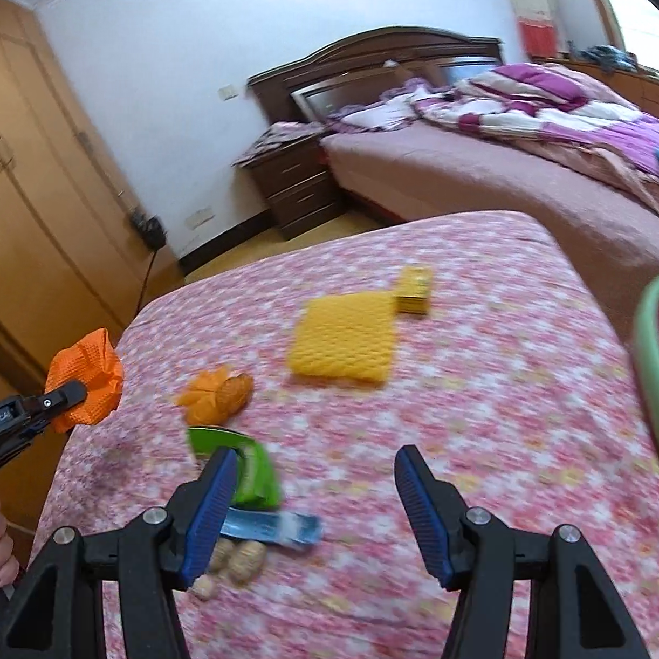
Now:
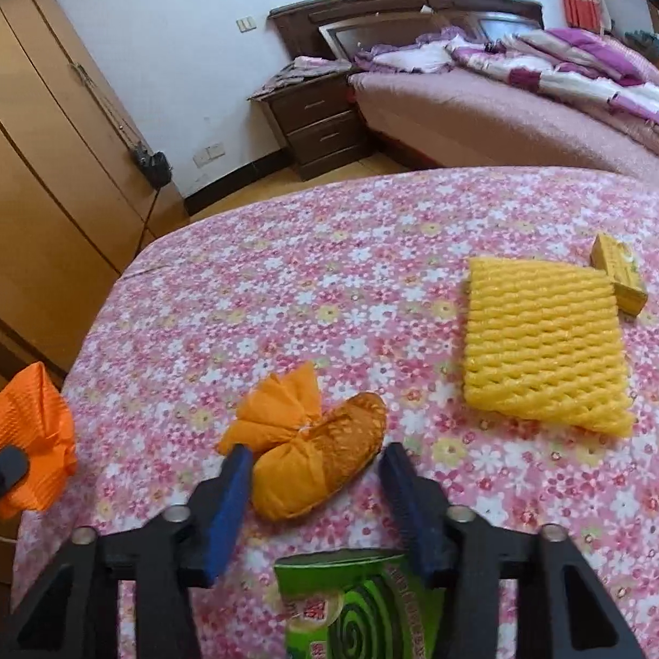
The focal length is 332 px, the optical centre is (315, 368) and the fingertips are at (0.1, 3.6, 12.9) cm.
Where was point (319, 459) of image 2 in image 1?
[214, 396]
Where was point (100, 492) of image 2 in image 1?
[114, 447]
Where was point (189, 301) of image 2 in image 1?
[173, 340]
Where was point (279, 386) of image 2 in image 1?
[210, 374]
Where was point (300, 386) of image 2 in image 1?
[221, 374]
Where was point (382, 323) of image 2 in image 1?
[266, 342]
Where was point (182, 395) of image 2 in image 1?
[166, 389]
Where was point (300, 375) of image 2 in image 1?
[222, 369]
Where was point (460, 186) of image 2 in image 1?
[335, 253]
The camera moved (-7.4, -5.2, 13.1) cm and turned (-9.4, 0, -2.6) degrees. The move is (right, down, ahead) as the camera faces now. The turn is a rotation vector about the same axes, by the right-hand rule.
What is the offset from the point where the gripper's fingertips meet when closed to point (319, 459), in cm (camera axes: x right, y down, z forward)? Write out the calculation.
In image 1: (214, 396)
Lens distortion: small
Without the rotation = (214, 396) rotated by (9.4, 0, 2.6) degrees = (214, 337)
Parallax in y = 337 − 459 = -122 px
Pixels from centre = 337 − 368 = -31 px
Depth = (focal length × move down − pixels from centre × move ahead) ÷ parallax = (332 × (-5.2) − (-31) × 13.1) ÷ (-122) = (-1726.4 − (-406.1)) ÷ (-122) = -1320.3 ÷ (-122) = 10.8 cm
Right of the camera = (x − centre x) × depth ÷ focal length = (319 − 315) × 10.8 ÷ 332 = 0.1 cm
Down from the camera = (y − centre y) × depth ÷ focal length = (459 − 368) × 10.8 ÷ 332 = 3.0 cm
Offset = (right, down, depth) − fingertips = (0.1, 3.0, 10.8) − (0.1, 3.6, 12.9) = (0.0, -0.6, -2.1) cm
Between the fingers? maybe
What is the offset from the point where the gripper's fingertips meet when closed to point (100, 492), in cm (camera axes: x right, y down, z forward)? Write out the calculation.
In image 1: (114, 447)
Lens distortion: too large to triangulate
Depth by eye ≈ 16.2 cm
Right of the camera ≈ -13.2 cm
Down from the camera ≈ 7.7 cm
Offset = (right, down, depth) − fingertips = (-13.2, 7.7, 16.2) − (0.1, 3.6, 12.9) = (-13.3, 4.1, 3.3) cm
Between the fingers? no
